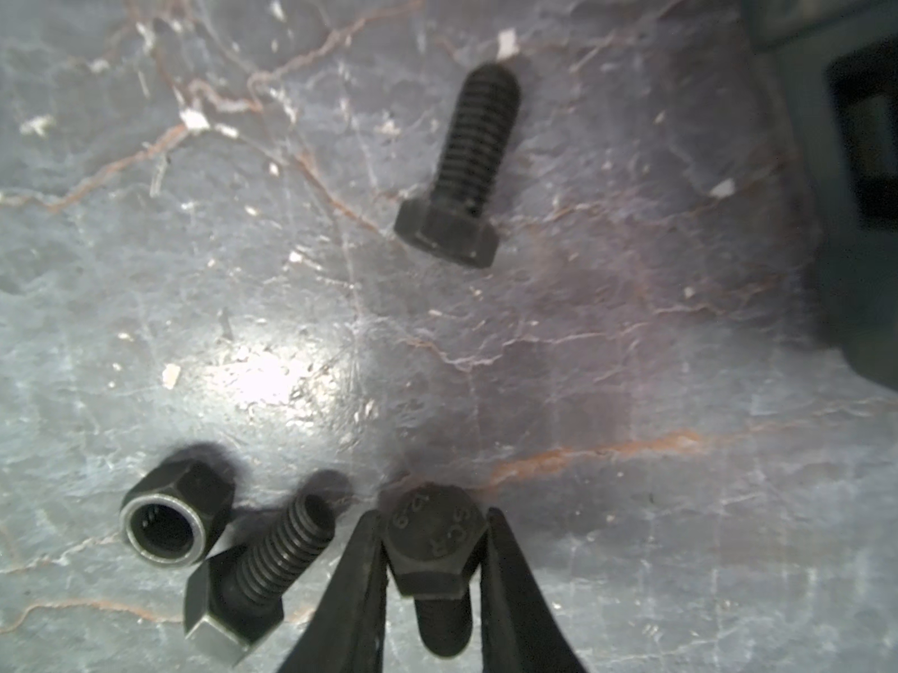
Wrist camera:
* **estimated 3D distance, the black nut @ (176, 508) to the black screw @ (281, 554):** 0.026 meters
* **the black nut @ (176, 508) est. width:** 0.022 meters
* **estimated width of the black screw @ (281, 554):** 0.012 meters
